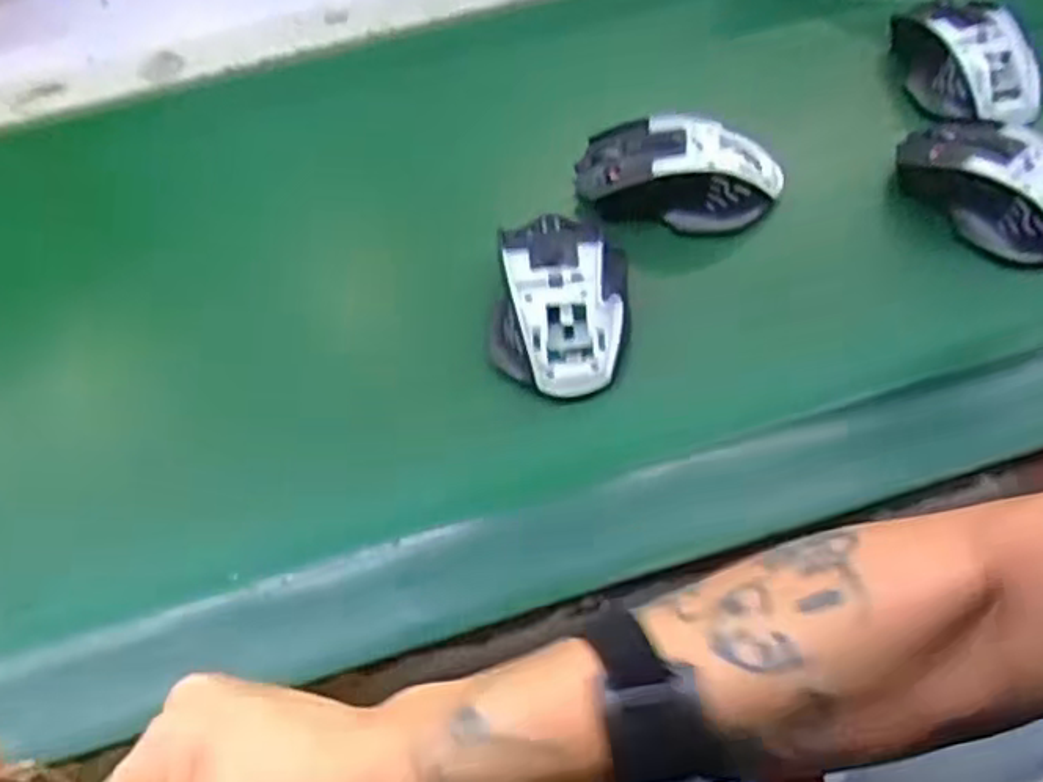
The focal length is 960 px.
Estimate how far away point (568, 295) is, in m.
0.483
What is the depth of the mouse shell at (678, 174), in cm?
55.2
